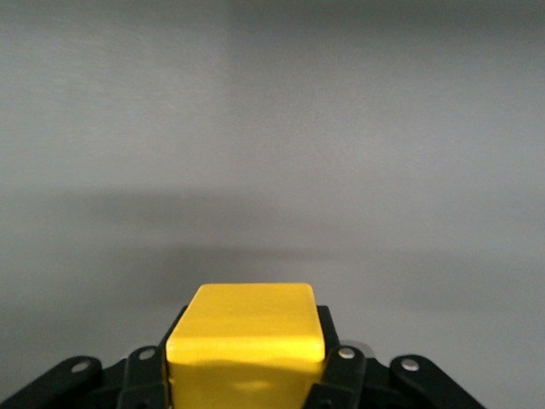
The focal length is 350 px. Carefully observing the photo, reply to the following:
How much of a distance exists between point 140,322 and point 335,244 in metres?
0.211

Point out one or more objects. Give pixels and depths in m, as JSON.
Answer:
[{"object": "yellow block", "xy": [247, 325], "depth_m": 0.113}]

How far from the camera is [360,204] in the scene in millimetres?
318

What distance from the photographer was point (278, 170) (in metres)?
0.311

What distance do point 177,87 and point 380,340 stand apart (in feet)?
1.021

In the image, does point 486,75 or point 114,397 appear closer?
point 114,397

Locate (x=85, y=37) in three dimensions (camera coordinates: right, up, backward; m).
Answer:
(-0.158, 0.141, -0.289)

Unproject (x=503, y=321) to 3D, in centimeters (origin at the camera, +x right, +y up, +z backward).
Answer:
(23.3, -11.8, -34.3)

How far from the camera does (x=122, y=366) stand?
0.112m

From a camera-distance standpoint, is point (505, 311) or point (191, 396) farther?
point (505, 311)

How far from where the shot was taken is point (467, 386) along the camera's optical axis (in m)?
0.359

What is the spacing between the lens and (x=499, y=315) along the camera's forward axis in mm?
342

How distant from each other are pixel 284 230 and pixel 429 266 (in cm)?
14.5

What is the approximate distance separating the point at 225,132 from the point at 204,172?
0.134ft

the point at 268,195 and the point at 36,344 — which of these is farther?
the point at 36,344

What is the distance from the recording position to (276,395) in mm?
106

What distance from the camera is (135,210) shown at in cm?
32.0

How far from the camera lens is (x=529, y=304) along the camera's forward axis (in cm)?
33.9
